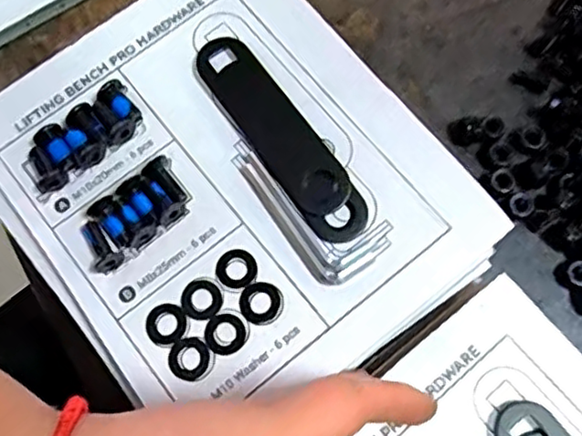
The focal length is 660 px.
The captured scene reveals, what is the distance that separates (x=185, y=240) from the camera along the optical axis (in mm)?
325

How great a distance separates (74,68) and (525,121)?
0.263m

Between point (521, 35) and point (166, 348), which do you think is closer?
point (166, 348)

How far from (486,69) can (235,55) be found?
0.163 meters

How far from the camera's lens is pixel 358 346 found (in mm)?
310

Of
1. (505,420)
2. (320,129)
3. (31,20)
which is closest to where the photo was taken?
(505,420)

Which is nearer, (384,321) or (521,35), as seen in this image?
(384,321)

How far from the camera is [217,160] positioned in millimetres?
335

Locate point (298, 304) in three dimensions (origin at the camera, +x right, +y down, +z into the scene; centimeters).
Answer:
(0.3, 4.1, 31.4)

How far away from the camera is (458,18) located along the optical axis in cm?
42.1

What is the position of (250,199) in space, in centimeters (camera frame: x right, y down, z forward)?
(-2.0, -0.9, 32.8)

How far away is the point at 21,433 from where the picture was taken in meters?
0.185

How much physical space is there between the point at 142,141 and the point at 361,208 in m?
0.119

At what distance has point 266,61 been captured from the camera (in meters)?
0.350

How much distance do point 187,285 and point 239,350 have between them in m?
0.041

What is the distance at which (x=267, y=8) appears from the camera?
1.177 feet

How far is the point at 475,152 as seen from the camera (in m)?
0.394

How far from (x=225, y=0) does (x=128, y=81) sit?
7.0 cm

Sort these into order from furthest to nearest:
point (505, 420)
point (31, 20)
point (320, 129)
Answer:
point (31, 20) > point (320, 129) > point (505, 420)

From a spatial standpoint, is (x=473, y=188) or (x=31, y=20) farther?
(x=31, y=20)

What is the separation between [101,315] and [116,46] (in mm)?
145

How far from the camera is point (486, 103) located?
0.403 m

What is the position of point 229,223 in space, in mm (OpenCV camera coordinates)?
(-30, 3, 326)
